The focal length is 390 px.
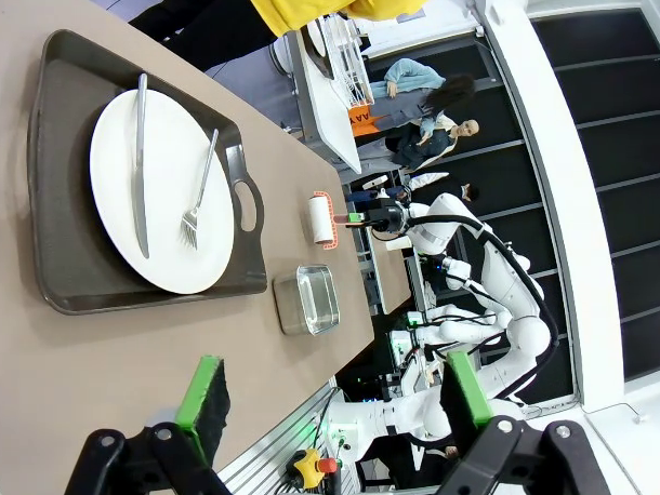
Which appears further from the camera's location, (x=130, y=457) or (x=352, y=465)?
(x=352, y=465)

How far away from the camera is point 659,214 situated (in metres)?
3.599

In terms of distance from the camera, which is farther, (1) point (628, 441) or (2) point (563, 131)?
(2) point (563, 131)

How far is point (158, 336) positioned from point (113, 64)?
1.033 feet

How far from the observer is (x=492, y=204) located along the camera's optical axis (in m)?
4.549

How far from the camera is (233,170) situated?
603 millimetres

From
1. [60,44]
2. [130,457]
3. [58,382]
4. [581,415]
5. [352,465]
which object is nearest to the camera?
[130,457]

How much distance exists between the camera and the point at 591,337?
12.577 feet

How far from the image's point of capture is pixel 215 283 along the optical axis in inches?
20.16

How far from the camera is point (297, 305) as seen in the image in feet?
2.140

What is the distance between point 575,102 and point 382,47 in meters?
2.544

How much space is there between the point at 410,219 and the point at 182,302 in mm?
739

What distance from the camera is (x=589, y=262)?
3871 millimetres

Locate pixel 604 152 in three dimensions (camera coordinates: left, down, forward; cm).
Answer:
(-329.2, -115.3, 382.0)

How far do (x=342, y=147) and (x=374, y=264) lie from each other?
0.848 meters

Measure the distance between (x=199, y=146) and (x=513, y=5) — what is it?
5220mm

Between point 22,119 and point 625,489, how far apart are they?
151.00 inches

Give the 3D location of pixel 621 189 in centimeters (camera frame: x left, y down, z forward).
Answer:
(-350.5, -71.3, 377.5)

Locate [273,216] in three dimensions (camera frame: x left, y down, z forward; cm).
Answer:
(10.9, -5.9, 74.7)

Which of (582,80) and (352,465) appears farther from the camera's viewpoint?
(582,80)

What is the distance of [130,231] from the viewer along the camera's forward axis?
1.214 feet

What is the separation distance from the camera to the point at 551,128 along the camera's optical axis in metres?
3.974

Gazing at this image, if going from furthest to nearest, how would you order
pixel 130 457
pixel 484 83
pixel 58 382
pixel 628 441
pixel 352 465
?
pixel 484 83 → pixel 628 441 → pixel 352 465 → pixel 58 382 → pixel 130 457
